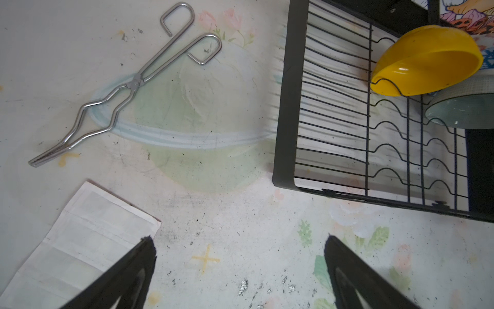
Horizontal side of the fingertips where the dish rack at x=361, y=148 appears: right
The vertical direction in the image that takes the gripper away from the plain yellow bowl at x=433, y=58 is down.
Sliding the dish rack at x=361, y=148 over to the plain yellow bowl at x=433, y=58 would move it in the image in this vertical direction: up.
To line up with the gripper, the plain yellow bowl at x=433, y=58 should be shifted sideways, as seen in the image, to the left.
